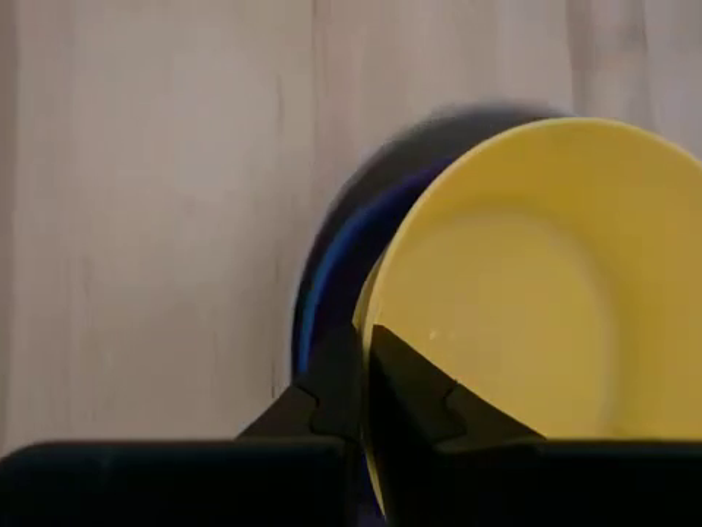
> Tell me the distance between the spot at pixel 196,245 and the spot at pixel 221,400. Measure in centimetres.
5.8
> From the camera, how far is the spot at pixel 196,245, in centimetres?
17.2
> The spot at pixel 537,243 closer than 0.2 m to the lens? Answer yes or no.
Yes.
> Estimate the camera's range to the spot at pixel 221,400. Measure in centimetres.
16.9
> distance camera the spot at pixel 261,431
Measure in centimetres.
6.1
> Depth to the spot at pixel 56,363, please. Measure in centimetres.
15.2
